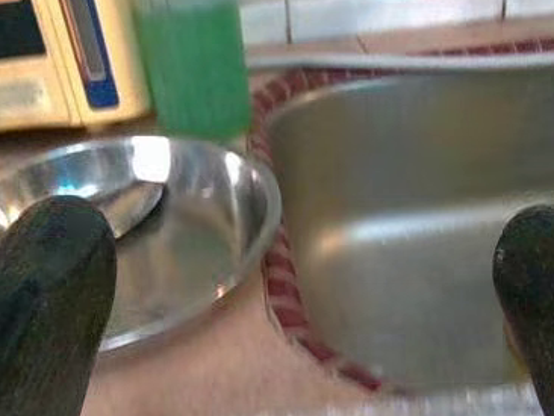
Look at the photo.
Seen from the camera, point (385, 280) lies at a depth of 48.4 cm.
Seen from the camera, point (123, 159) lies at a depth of 31.8 cm.
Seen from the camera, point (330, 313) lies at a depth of 44.9 cm.
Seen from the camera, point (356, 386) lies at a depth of 20.6 cm.
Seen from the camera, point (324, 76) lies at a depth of 46.9 cm.
